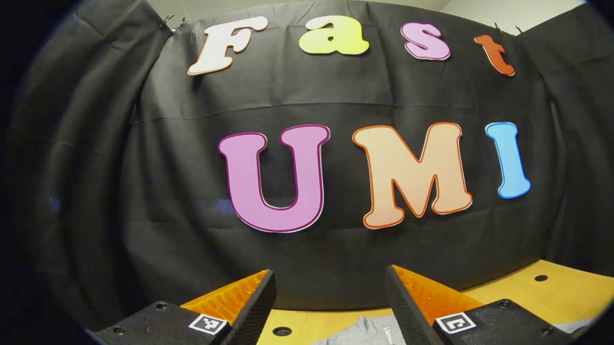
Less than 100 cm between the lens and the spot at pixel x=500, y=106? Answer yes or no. Yes.
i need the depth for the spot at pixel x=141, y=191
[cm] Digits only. 62.7
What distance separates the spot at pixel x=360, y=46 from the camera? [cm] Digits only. 65.5
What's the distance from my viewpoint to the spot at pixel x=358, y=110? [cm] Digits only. 62.5
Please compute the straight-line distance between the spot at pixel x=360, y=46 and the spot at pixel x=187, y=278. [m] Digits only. 1.093
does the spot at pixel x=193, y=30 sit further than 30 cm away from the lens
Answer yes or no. Yes.
